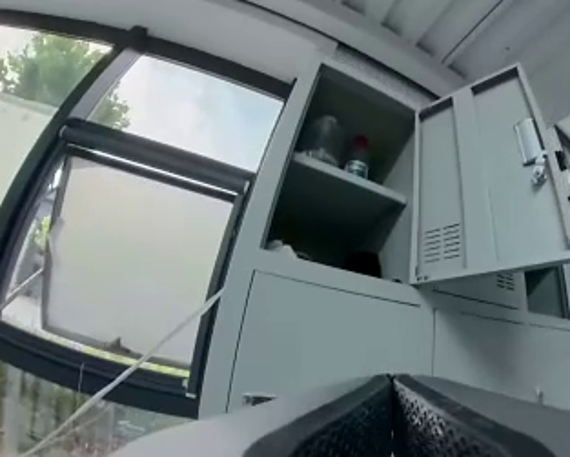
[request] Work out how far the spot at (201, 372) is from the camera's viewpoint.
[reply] 90.3 cm
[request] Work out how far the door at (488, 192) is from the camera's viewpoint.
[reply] 34.4 cm
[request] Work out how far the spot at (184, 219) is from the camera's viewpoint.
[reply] 120.7 cm
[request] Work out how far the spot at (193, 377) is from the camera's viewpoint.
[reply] 89.2 cm
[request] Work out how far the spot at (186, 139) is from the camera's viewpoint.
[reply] 130.9 cm
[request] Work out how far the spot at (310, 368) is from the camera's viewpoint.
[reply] 32.8 cm
